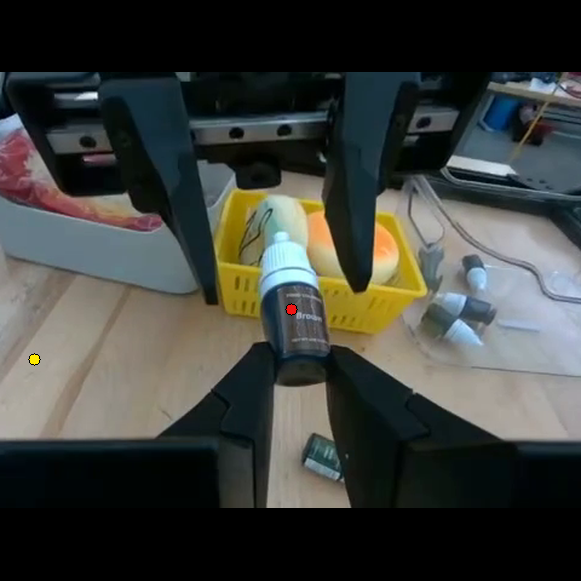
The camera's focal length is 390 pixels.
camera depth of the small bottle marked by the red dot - 10.3 cm.
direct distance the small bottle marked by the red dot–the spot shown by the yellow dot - 22.0 cm.
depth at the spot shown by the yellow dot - 24.1 cm.
